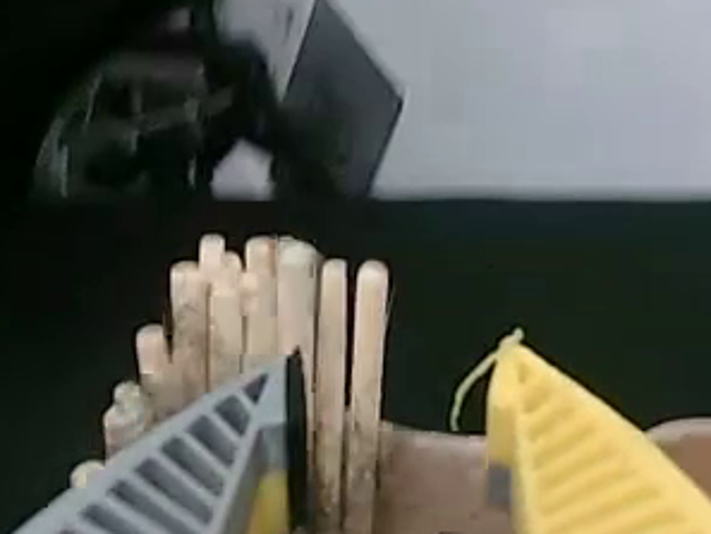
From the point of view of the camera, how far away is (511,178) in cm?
115.8

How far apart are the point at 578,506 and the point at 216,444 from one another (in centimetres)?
3.8

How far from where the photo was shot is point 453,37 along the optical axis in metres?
1.247

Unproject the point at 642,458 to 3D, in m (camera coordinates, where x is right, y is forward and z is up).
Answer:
(0.029, 0.110, -0.019)

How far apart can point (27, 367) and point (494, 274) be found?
0.233 m

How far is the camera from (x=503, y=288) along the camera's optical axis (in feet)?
1.749

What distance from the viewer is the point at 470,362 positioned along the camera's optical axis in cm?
48.4

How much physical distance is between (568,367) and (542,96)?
645 millimetres

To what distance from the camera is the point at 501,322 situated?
51.2cm

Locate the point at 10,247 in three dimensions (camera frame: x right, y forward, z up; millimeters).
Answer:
(-144, 456, 8)

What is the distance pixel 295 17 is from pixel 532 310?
1.194 m

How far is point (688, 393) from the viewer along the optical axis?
0.510 m

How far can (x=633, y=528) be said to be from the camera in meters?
0.100

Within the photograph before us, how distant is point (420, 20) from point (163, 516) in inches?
49.15

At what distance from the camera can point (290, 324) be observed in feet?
0.597

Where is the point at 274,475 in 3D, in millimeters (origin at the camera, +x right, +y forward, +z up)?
(-9, 119, -22)

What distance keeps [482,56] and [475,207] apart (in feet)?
2.140

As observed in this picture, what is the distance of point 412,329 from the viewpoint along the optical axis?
1.609 ft
